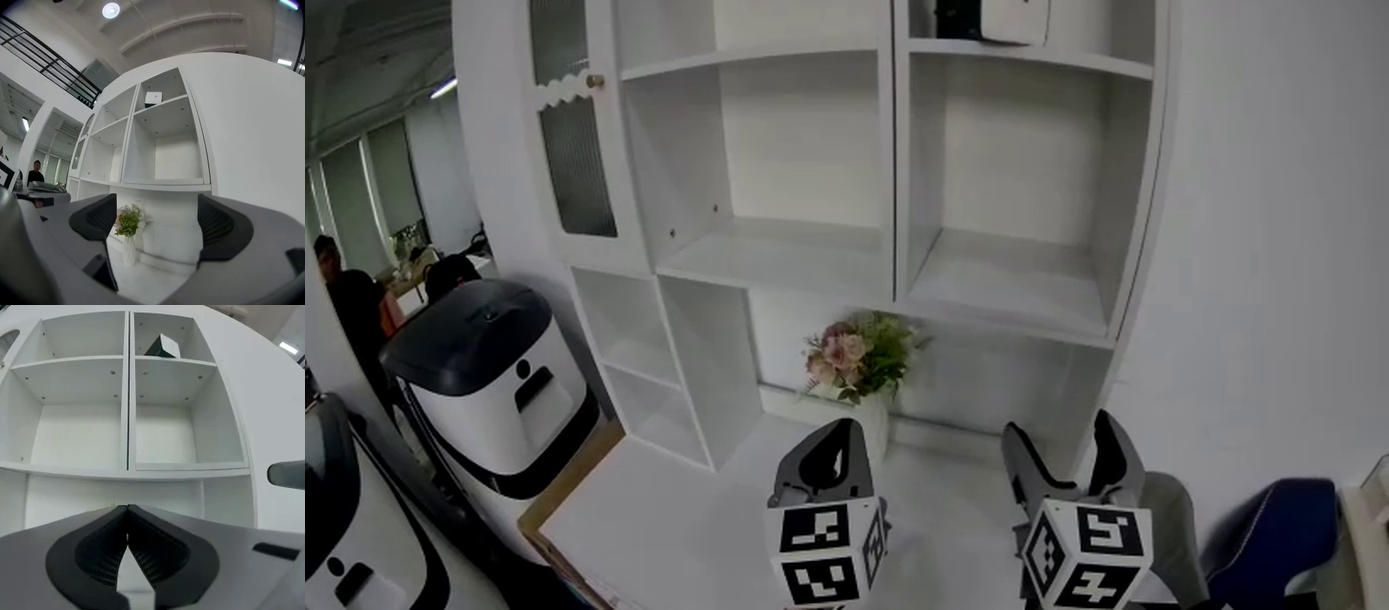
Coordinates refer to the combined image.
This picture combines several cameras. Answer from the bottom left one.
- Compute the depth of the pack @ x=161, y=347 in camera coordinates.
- 32.7 cm.
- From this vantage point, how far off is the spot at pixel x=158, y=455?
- It's about 54.0 cm away.
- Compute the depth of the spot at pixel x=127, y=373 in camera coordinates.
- It's 31.7 cm away.
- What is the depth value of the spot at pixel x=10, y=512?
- Estimated at 33.0 cm.
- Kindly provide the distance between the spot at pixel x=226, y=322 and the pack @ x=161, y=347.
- roughly 117.3 cm
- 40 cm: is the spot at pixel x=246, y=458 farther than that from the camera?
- No
